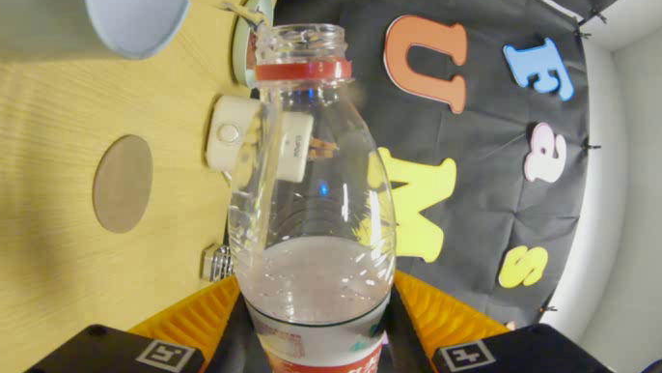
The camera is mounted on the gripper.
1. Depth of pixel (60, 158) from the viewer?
I'd estimate 172 mm.
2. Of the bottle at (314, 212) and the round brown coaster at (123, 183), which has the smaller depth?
The bottle, by the look of it.
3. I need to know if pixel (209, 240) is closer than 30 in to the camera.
Yes
